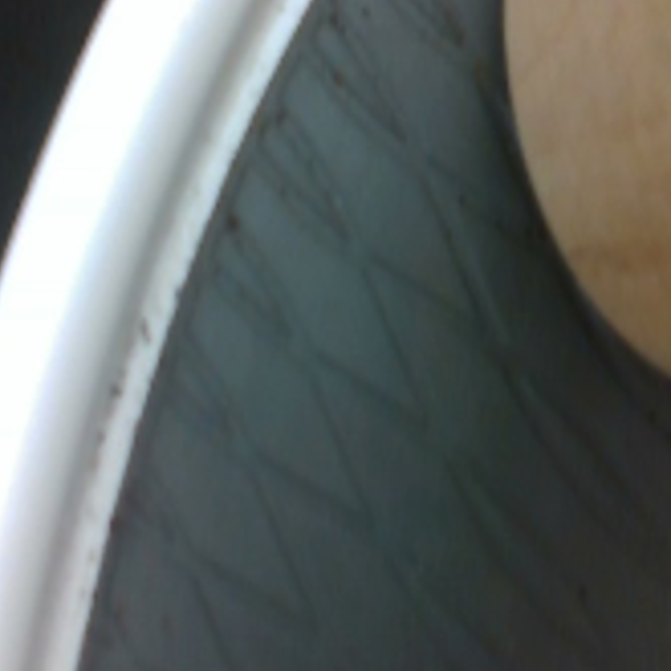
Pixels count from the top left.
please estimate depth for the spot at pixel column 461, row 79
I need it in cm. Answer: The spot at pixel column 461, row 79 sits about 11.6 cm away.
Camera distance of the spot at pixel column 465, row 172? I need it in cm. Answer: Roughly 11.6 cm.
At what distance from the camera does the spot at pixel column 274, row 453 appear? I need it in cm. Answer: Roughly 11.5 cm from the viewpoint.
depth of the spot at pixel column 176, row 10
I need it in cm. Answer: Close to 10.7 cm.
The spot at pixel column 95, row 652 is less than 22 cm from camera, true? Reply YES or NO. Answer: YES
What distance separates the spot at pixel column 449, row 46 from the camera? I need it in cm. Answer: Looks like 11.6 cm.
